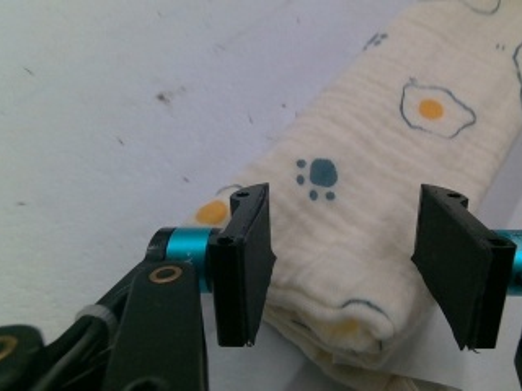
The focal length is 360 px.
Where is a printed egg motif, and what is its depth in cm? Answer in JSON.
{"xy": [436, 114], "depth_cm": 14.2}
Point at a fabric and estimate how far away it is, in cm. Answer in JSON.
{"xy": [415, 121], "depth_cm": 13.9}
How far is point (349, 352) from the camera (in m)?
0.09
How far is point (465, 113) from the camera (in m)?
0.14
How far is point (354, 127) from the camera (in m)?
0.13
